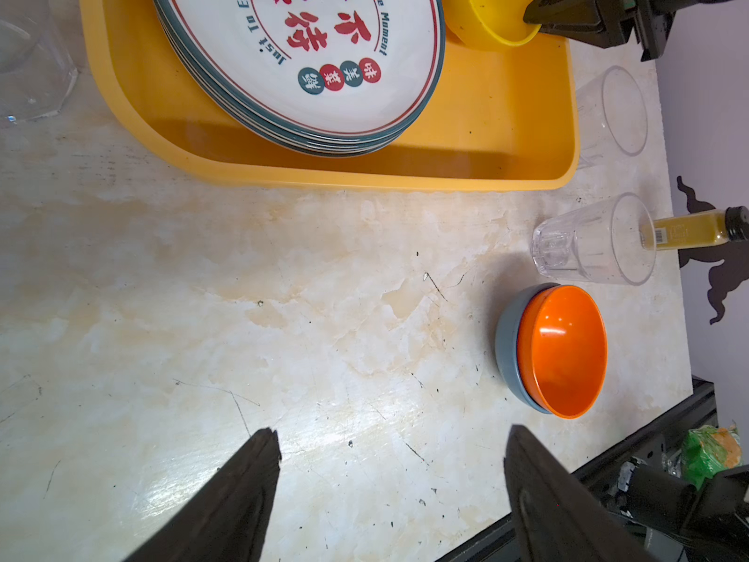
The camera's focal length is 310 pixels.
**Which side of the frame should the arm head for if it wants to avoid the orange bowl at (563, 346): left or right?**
Left.

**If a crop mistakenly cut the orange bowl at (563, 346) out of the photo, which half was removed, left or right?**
Right.

